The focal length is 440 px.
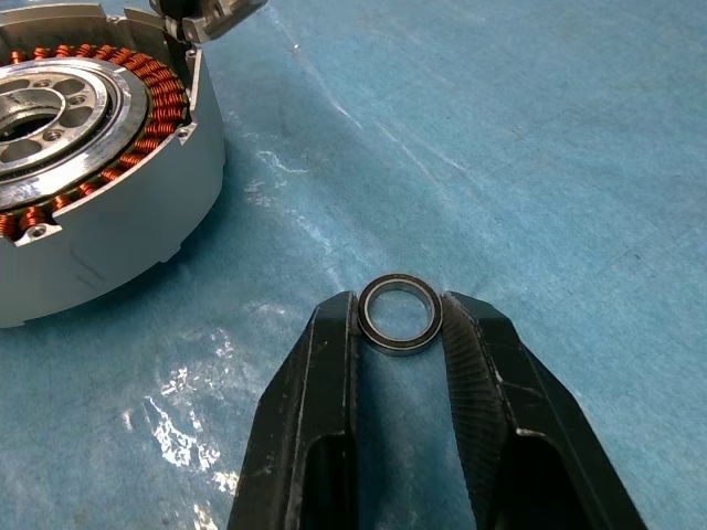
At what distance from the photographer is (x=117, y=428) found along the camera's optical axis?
89 millimetres

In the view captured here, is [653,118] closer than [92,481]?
No

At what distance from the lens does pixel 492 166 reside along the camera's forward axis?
0.421ft

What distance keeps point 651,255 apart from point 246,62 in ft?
0.48

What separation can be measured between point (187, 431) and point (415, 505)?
47 millimetres

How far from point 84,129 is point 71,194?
1.9 cm

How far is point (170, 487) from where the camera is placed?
3.25 inches

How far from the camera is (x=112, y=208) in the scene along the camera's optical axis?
8.6 centimetres

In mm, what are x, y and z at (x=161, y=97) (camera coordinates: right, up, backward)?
(-49, 44, -113)

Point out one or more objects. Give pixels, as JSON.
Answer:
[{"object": "small dark ring", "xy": [400, 314]}]

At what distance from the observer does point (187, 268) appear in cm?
11.1

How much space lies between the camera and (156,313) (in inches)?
4.07

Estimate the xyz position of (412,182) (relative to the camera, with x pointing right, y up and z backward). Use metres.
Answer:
(0.018, 0.024, -0.126)

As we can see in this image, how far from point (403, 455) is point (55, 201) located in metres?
0.09

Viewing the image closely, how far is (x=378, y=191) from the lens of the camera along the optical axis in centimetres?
12.5

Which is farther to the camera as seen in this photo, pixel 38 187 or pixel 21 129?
pixel 21 129

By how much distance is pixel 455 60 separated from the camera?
162 mm
